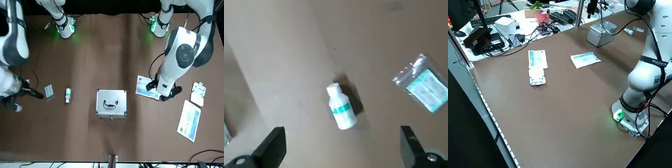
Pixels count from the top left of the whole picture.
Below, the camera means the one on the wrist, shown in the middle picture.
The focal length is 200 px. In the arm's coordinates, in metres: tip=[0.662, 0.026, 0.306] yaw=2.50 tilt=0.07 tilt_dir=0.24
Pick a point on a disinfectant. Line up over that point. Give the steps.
Disinfectant: at (340, 106)
Where the gripper would land: (357, 60)
Gap right in the picture ≈ -0.036 m
Gap up in the picture ≈ -0.096 m
Picture right, in the arm's axes = (cos(yaw), sin(yaw)) = (cos(2.50), sin(2.50)) = (-0.801, 0.598)
Picture up, in the arm's axes = (-sin(yaw), cos(yaw)) = (-0.598, -0.801)
Move = gap right · picture right + gap up · picture up = -0.036 · (-0.801, 0.598) + (-0.096) · (-0.598, -0.801) = (0.086, 0.055) m
Goal = tip + move = (0.662, 0.026) + (0.086, 0.055) = (0.748, 0.081) m
Length of the move = √(0.086² + 0.055²) = 0.102 m
Lined up before moving (within 0.02 m)? 0.102 ≥ 0.02, so no
